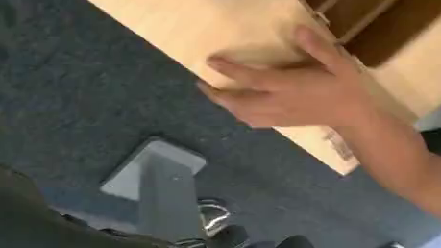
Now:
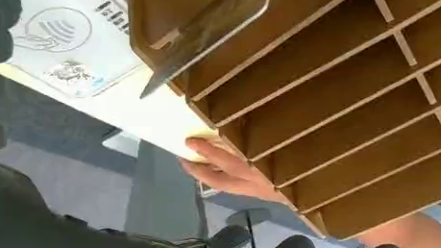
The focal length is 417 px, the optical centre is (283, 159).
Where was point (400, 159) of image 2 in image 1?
out of view
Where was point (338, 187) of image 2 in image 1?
[371, 7]
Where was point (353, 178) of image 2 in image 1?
out of view
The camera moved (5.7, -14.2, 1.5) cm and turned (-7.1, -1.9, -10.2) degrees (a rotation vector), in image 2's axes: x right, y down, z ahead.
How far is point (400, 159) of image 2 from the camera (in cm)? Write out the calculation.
In image 1: out of view, so can't triangulate
Estimated depth ~ 23.9 cm
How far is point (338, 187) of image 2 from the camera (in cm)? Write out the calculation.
In image 1: (371, 7)
Lens distortion: small
With the camera's turn undone = (371, 7) rotated by (7.1, 1.9, 10.2) degrees = (423, -35)
Disparity in y = -35 - 187 = -222 px
Pixels from centre = -35 - 159 = -194 px
Depth = (focal length * move down - pixels from centre * move ahead) / disparity = (417 * (-14.2) - (-194) * 1.5) / (-222) = (-5921.4 - (-291)) / (-222) = -5630.4 / (-222) = 25.4 cm
